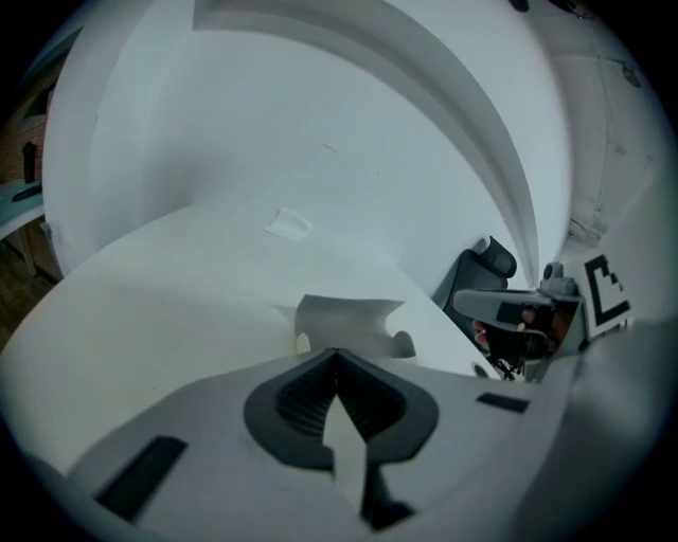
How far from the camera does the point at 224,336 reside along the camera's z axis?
142mm

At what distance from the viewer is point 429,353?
0.256 metres

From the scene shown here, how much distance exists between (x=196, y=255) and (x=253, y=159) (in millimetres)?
314

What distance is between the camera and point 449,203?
592mm

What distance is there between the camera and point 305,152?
38.4 centimetres

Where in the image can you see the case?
(350, 323)

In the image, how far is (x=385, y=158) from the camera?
0.441 meters

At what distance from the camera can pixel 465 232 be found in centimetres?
71.0

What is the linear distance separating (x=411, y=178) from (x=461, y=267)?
60.6 centimetres

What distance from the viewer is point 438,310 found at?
0.438 meters

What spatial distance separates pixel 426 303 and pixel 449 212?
0.462 metres

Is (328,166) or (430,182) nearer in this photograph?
(328,166)

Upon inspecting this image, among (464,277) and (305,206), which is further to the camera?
(464,277)

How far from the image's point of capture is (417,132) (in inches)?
16.12

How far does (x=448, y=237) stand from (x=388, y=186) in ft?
1.447

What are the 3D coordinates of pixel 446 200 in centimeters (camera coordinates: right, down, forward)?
(45.9, -30.3, 57.8)

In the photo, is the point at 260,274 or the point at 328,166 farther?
the point at 328,166

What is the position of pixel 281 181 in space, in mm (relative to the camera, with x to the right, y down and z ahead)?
(-167, -258, 410)
